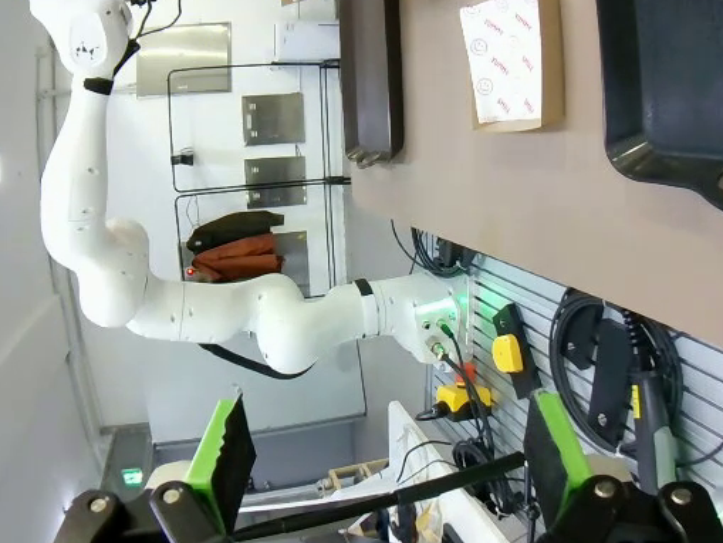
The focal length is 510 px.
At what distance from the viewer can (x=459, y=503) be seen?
37.03 inches

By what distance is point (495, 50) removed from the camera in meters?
0.499

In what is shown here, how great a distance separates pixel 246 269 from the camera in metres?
3.976

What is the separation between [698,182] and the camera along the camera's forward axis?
0.276 meters

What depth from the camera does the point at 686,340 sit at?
1.565 ft

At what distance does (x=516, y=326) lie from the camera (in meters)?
0.795

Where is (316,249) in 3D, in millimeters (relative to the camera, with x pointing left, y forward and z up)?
(384, 4334, 185)

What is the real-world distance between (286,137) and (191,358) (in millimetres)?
2032

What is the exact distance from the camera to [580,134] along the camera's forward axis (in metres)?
0.416

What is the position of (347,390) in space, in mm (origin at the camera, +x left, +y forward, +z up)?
(132, 4600, -1077)

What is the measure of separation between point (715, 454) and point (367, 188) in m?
0.787

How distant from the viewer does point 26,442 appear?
2663 mm

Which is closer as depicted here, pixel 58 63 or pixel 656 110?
pixel 656 110

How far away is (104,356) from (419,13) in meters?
4.239

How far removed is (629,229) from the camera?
374 millimetres

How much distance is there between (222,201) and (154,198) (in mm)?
566

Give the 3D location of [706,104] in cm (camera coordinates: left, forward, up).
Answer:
(-22.8, 27.5, 11.0)

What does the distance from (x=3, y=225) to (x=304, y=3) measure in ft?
9.457

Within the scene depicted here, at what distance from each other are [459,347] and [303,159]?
3439mm

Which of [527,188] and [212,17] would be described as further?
[212,17]

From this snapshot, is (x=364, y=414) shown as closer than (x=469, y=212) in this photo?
No

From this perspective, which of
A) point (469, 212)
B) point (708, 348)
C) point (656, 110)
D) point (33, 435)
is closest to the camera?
point (656, 110)

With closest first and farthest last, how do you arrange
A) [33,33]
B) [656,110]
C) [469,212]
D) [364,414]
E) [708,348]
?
[656,110]
[708,348]
[469,212]
[33,33]
[364,414]
